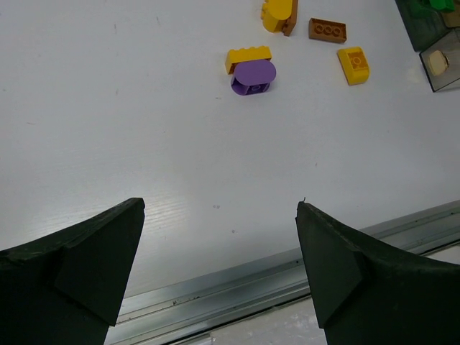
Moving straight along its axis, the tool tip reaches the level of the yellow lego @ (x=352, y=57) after 36.1 centimetres.
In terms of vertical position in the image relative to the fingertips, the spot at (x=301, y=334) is further down.
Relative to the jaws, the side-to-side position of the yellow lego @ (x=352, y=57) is 20.4 centimetres right.
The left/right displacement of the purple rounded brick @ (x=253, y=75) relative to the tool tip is 3.7 centimetres right.
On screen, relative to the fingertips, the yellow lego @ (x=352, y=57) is higher.
